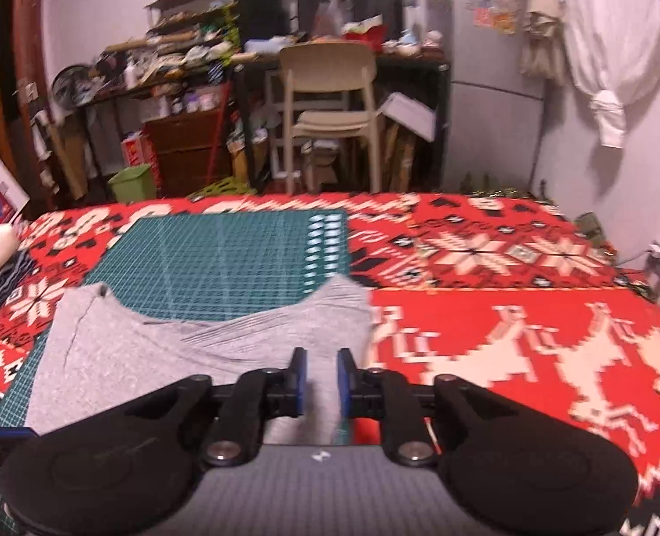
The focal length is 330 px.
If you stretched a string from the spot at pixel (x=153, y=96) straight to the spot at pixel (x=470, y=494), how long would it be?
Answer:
Roughly 1955 mm.
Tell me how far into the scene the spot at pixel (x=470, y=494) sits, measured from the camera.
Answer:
Roughly 41 mm.
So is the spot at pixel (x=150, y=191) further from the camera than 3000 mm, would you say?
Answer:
No.
